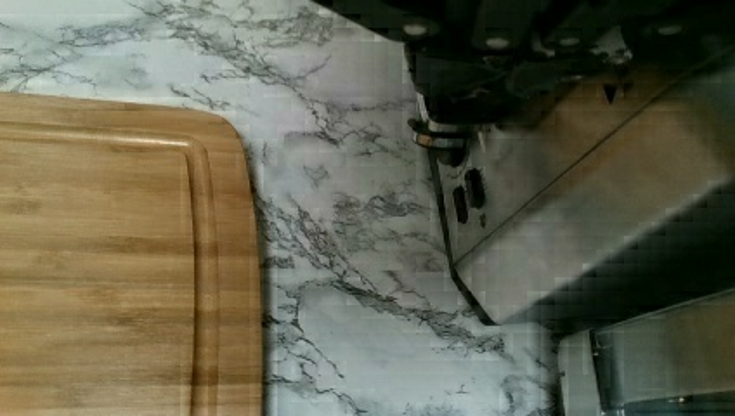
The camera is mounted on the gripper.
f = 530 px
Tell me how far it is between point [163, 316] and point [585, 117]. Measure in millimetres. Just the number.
169
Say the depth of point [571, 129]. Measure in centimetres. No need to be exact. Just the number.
16
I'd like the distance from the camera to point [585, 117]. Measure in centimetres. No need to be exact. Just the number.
15
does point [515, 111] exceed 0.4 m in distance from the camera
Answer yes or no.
No
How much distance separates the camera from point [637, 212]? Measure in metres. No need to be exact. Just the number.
0.14
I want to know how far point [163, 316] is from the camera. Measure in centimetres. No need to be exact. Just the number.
21
